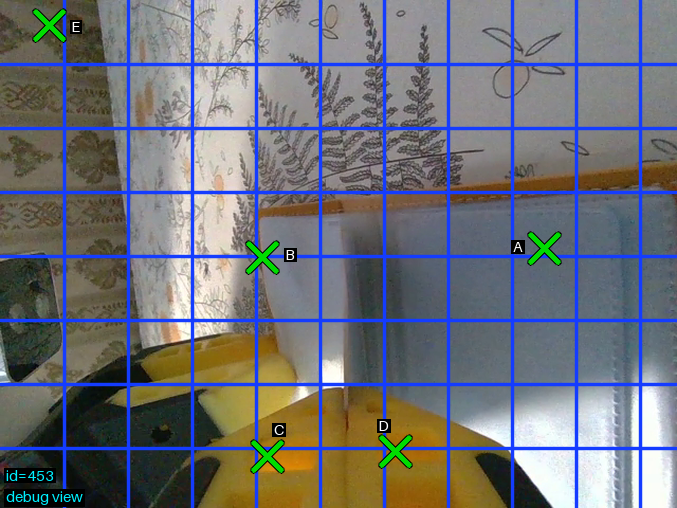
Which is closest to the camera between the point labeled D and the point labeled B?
The point labeled D.
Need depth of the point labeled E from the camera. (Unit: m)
Approximately 0.499 m.
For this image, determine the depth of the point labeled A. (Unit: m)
Approximately 0.080 m.
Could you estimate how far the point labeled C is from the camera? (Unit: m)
Approximately 0.071 m.
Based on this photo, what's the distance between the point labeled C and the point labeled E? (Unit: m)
Approximately 0.632 m.
